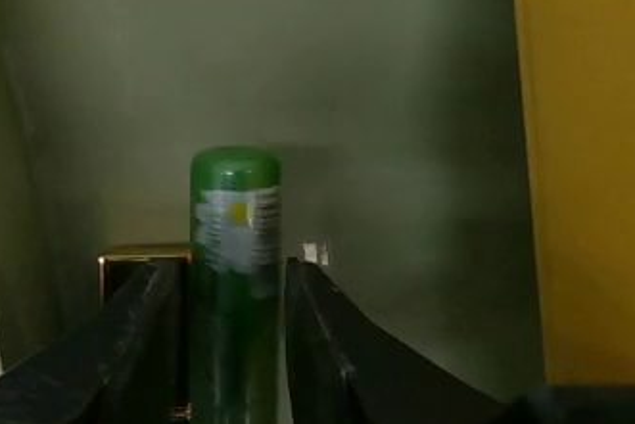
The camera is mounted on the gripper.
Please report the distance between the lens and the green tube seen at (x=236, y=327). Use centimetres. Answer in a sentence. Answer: It's 14.0 centimetres away.
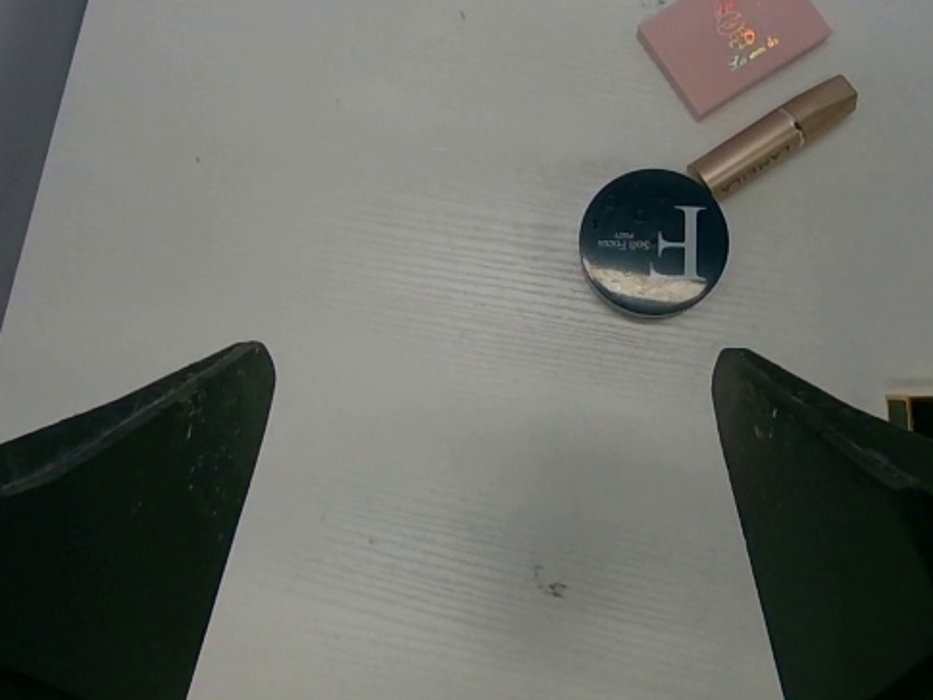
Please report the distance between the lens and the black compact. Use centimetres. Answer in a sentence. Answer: It's 31.7 centimetres away.
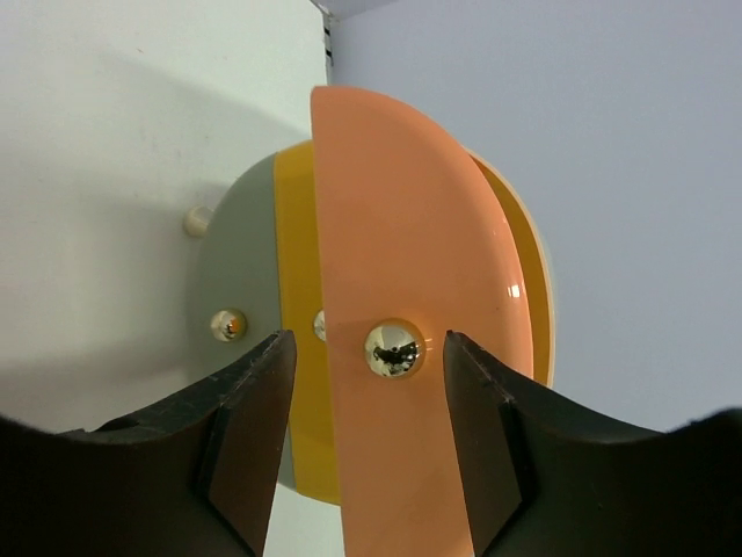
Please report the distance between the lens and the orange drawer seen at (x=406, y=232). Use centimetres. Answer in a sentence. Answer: It's 16.2 centimetres away.
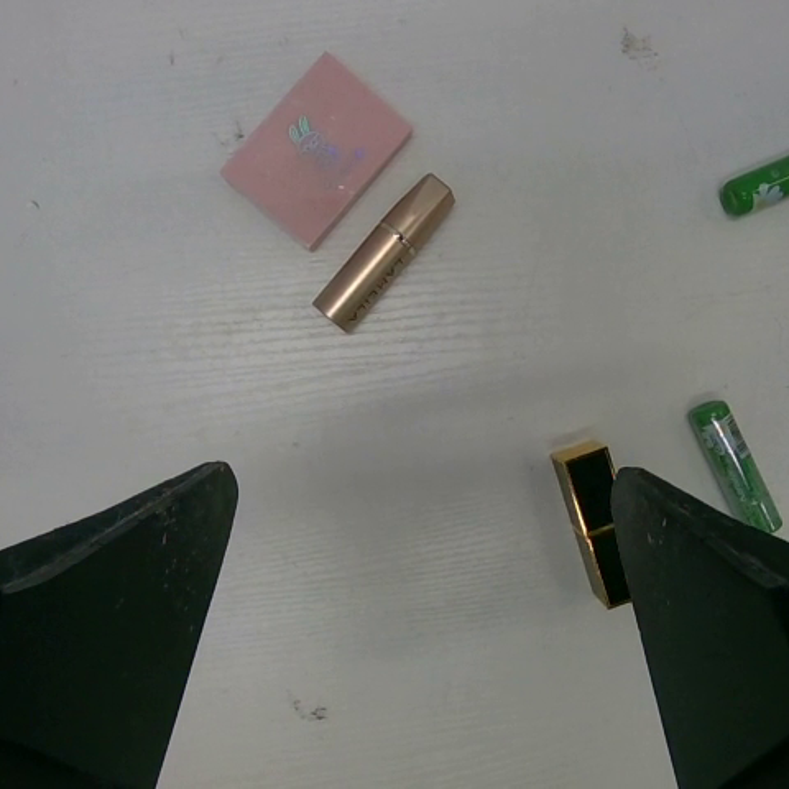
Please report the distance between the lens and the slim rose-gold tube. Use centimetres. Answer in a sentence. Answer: It's 28.2 centimetres away.
